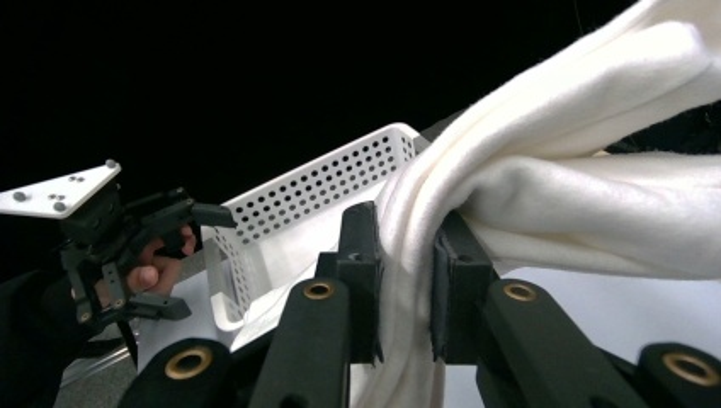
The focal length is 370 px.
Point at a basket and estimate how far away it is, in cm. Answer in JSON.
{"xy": [261, 254], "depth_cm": 46.0}
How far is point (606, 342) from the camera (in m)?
0.292
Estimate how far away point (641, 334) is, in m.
0.289
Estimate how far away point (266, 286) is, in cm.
42.3
